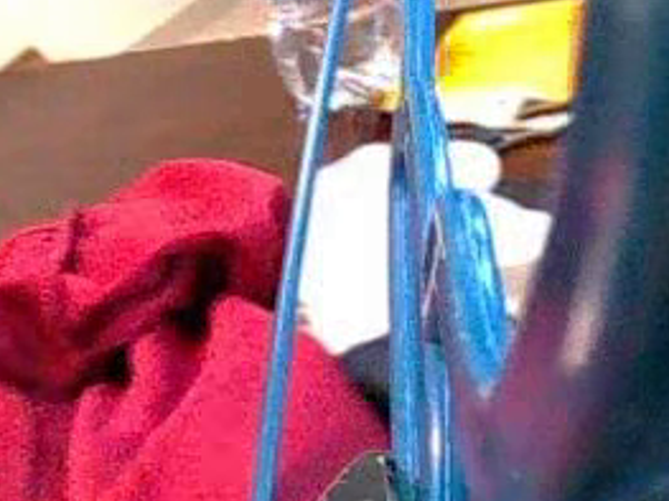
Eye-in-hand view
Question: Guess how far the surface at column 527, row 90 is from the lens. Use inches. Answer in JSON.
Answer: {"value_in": 19.3}

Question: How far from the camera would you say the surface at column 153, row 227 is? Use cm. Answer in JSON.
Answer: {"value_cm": 30.8}

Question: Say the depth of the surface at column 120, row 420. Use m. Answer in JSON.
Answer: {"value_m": 0.243}

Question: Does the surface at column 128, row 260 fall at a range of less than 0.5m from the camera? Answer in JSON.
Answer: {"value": true}

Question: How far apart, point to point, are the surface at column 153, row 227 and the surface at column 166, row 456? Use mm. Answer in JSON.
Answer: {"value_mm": 113}

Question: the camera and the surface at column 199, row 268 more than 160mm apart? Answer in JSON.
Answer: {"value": true}

